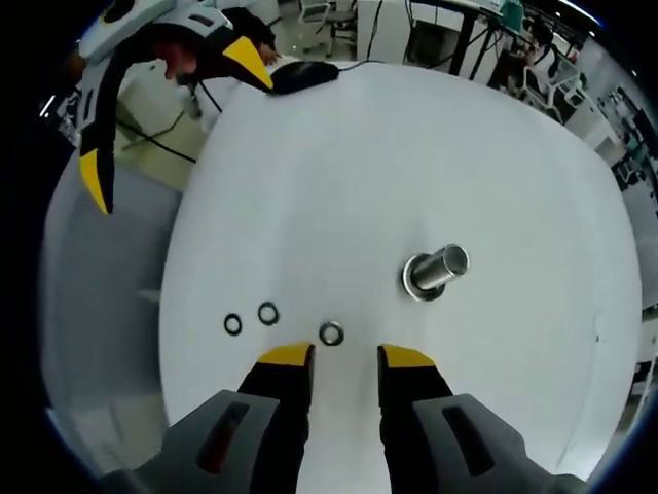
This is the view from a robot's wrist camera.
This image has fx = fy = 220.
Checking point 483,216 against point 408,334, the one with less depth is point 408,334.
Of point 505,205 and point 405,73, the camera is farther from point 405,73.
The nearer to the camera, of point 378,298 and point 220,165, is point 378,298.
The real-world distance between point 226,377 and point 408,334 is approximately 159 mm.
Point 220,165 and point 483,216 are 295 mm apart.
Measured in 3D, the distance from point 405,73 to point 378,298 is 360 mm.
